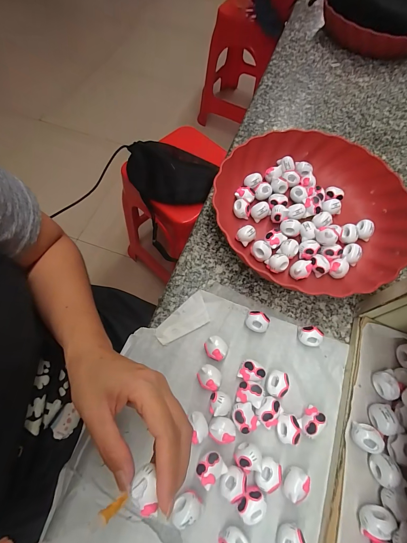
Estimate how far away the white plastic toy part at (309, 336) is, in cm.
28.8
